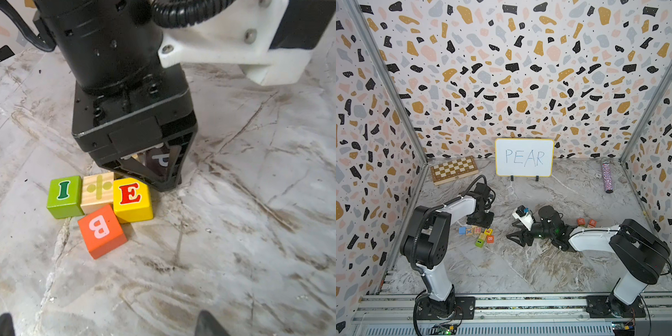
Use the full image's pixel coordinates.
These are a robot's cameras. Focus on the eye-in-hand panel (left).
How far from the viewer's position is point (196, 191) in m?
0.235

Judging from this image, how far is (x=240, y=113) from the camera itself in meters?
0.282

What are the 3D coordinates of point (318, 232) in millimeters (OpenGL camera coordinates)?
(96, -41, -209)

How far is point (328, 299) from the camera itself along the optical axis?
0.605 ft

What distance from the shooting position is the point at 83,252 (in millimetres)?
208

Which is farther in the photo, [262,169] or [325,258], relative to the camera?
[262,169]

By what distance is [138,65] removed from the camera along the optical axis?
14.5cm

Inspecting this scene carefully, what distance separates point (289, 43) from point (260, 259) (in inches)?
4.89

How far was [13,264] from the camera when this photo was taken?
0.670 feet

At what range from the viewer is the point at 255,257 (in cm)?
20.1

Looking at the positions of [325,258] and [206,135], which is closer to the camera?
[325,258]

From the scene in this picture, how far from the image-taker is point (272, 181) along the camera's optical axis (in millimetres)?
235

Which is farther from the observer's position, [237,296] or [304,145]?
[304,145]

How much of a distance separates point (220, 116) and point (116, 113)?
160mm

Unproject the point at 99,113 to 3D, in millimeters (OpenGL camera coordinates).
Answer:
(-39, 28, -147)

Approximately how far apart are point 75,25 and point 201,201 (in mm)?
154

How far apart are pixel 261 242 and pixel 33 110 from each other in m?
0.287
